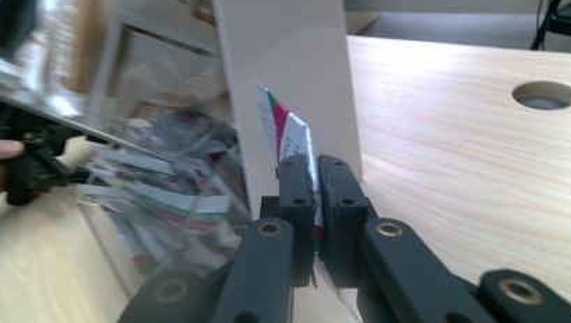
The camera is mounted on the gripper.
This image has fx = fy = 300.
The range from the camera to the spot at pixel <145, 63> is 12 cm.
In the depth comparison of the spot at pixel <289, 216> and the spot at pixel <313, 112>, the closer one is the spot at pixel <289, 216>.
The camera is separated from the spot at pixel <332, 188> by 9 cm.
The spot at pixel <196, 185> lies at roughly 18 cm from the camera.
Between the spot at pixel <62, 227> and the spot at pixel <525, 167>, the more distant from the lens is the spot at pixel <62, 227>.
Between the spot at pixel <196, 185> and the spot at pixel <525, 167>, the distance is 26 cm.
